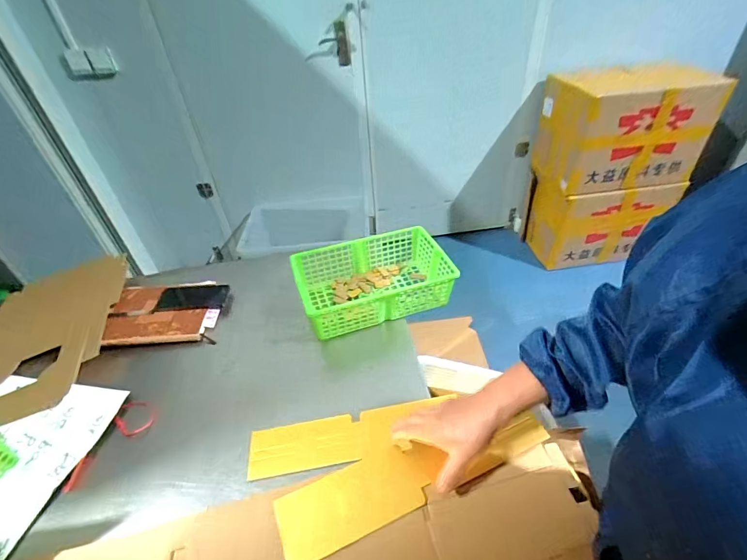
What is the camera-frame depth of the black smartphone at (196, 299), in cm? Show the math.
Opposite edges: (159, 298), (228, 297)
Real span parallel to the image plane ≈ 16.9 cm
Apparent span = √((228 - 159)² + (298 - 297)²) = 69 px
Focal length ≈ 380 px
Distance = focal length × real span / apparent span = 380 × 16.9 / 69 = 93.1 cm
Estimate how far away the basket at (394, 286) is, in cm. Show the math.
Opposite edges: (301, 299), (449, 256)
Real span parallel to the image plane ≈ 36.2 cm
Apparent span = √((449 - 301)² + (299 - 256)²) = 154 px
Distance = focal length × real span / apparent span = 380 × 36.2 / 154 = 89.3 cm
